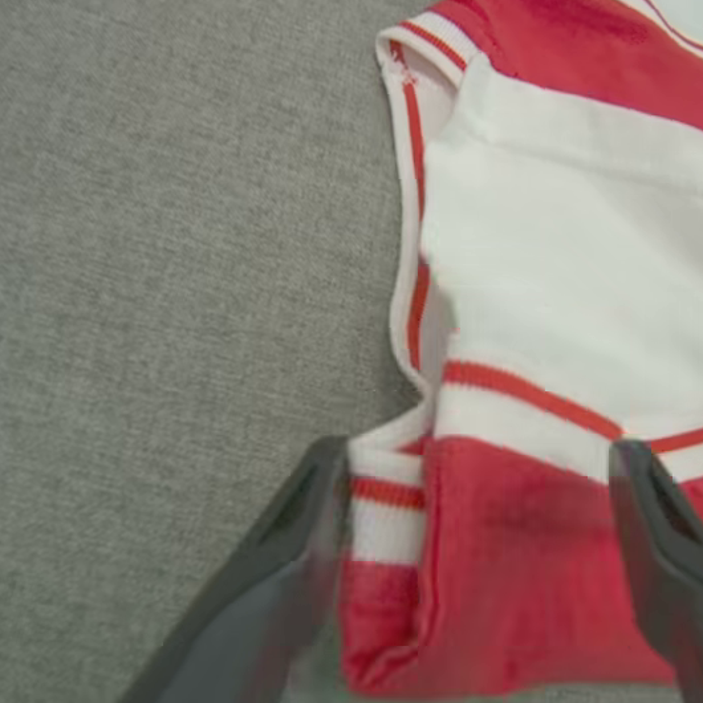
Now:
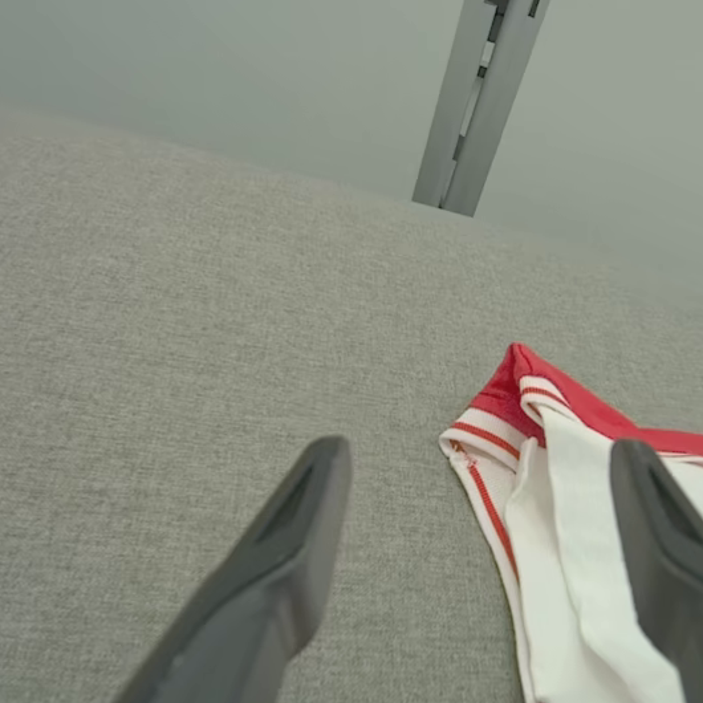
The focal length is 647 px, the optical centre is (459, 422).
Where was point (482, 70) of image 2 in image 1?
out of view
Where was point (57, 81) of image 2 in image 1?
out of view
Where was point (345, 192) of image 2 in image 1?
out of view
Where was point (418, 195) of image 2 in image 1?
out of view
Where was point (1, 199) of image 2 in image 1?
out of view
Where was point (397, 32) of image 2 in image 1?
out of view
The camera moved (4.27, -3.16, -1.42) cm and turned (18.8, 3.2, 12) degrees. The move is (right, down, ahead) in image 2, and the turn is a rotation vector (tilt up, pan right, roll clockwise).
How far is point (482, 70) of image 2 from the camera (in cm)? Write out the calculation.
Same point in image 1: out of view, so can't triangulate
Depth ≈ 65.9 cm
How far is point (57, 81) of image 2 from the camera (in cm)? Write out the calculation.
Same point in image 1: out of view, so can't triangulate
Depth ≈ 58.9 cm
